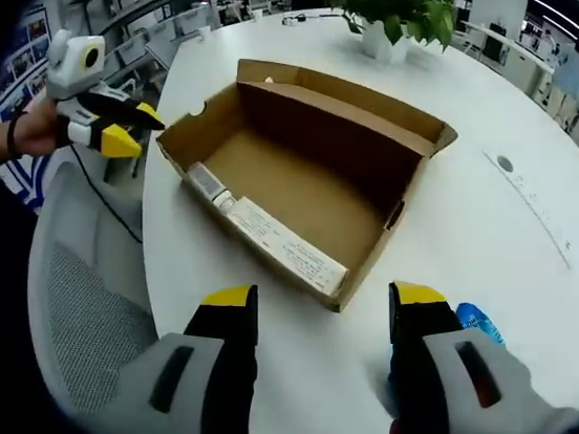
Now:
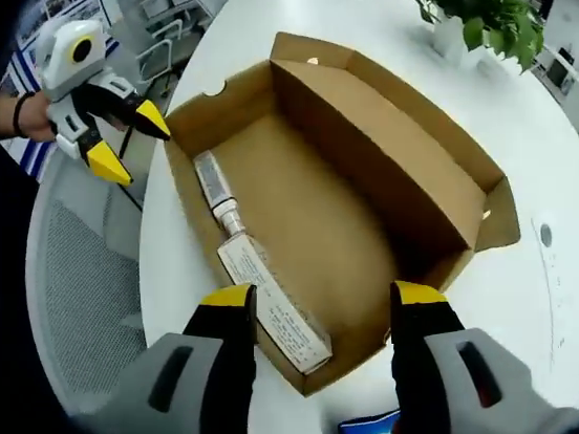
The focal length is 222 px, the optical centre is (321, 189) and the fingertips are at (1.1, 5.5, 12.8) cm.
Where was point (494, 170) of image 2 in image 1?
[436, 122]
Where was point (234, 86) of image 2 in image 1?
[212, 105]
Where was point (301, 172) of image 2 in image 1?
[277, 162]
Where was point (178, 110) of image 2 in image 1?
[170, 128]
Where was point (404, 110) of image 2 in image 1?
[350, 102]
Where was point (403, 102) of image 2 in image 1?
[349, 97]
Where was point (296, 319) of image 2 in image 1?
[306, 246]
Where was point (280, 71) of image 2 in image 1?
[247, 88]
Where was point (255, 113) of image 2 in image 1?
[230, 129]
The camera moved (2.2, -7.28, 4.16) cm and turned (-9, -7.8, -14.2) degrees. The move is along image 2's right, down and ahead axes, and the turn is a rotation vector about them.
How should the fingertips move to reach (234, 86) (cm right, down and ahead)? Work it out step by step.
In image 1: (212, 105)
Lens distortion: too large to triangulate
Depth ≈ 22.7 cm
Right of the camera ≈ -10.3 cm
Down from the camera ≈ -12.2 cm
From the fingertips = (right, down, depth) − fingertips = (-10.3, -12.2, 22.7) − (1.1, 5.5, 12.8) = (-11.4, -17.7, 9.9) cm
Would the fingertips close on that exact spot? no
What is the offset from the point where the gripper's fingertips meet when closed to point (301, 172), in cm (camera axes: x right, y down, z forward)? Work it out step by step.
In image 1: (277, 162)
Lens distortion: small
Without the rotation = (277, 162) rotated by (9, 7.8, 14.2) degrees = (319, 120)
Parallax in y = 120 − 172 = -52 px
Pixels from centre = 120 − 189 = -69 px
Depth = (focal length × move down − pixels from centre × move ahead) / parallax = (222 × (-7.28) − (-69) × 4.16) / (-52) = (-1616.16 − (-287.04)) / (-52) = -1329.12 / (-52) = 25.6 cm
Right of the camera = (x − centre x) × depth / focal length = (301 − 321) × 25.6 / 222 = -2.3 cm
Down from the camera = (y − centre y) × depth / focal length = (172 − 189) × 25.6 / 222 = -2.0 cm
From the fingertips = (right, down, depth) − fingertips = (-2.3, -2.0, 25.6) − (1.1, 5.5, 12.8) = (-3.4, -7.5, 12.8) cm
Would the fingertips close on that exact spot? no
